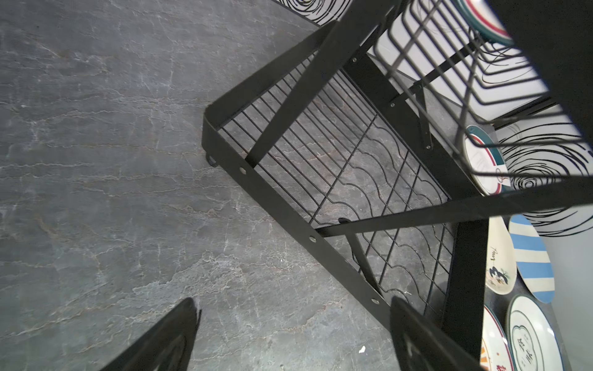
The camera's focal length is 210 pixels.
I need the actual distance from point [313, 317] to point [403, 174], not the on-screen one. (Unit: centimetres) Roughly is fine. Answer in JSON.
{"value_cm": 26}

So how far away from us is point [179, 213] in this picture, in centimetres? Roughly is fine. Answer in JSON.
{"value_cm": 22}

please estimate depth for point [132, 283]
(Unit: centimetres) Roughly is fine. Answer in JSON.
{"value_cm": 19}

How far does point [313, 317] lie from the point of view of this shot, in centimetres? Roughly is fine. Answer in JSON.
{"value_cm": 25}

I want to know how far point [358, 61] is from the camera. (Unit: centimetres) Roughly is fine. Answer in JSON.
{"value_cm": 34}

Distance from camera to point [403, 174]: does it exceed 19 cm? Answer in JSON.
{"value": true}

